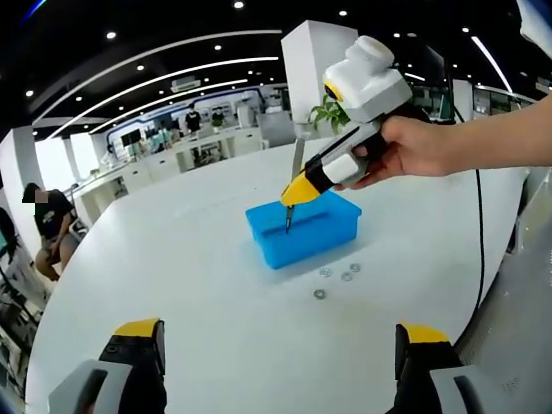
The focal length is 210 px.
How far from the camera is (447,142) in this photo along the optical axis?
5.79 inches

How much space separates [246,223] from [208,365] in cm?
30.9

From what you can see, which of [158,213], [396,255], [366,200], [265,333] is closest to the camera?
[265,333]

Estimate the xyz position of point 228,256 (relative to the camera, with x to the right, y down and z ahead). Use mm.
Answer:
(-84, 87, 359)

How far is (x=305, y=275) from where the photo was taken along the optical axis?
0.29 meters

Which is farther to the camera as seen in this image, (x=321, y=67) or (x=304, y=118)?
(x=304, y=118)

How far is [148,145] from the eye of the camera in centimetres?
416.1

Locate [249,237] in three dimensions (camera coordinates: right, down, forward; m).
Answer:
(-0.051, 0.059, 0.403)

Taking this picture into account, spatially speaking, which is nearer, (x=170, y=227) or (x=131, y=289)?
(x=131, y=289)

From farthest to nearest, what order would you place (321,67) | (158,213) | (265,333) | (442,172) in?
(321,67)
(158,213)
(265,333)
(442,172)

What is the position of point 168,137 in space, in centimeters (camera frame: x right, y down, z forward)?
(-249.1, -164.4, 427.4)

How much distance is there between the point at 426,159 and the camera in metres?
0.17

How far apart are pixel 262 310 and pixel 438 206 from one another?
1.456 ft

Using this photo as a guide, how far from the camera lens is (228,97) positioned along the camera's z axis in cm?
463.1

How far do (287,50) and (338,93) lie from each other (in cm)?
342.7

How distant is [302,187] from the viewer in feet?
0.71

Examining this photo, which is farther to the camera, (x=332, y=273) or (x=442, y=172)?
(x=332, y=273)

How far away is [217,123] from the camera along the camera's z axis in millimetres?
4114

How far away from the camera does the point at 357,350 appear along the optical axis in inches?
6.81

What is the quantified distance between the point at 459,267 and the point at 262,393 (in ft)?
1.06

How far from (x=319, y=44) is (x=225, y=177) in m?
2.62

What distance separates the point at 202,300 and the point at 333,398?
0.22 meters

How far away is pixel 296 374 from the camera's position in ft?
0.53
